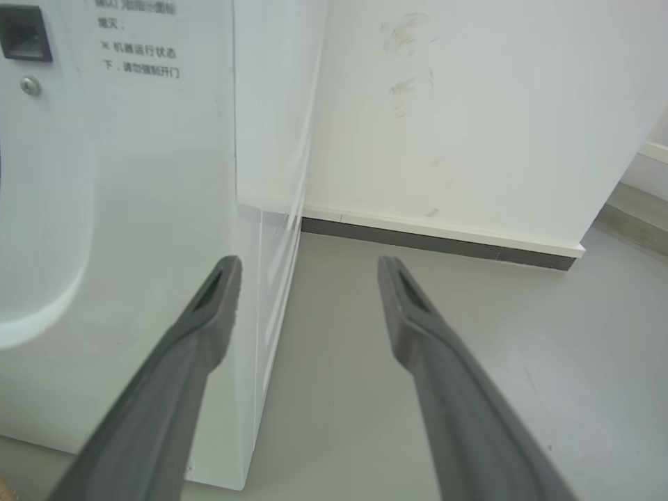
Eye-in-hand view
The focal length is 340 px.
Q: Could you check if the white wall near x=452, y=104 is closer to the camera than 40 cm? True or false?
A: False
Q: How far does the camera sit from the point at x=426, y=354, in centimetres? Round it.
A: 8 cm
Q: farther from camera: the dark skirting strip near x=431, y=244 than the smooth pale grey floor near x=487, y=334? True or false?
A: True
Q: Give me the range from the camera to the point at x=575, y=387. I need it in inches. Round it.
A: 24 in
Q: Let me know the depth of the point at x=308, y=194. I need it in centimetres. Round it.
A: 82 cm
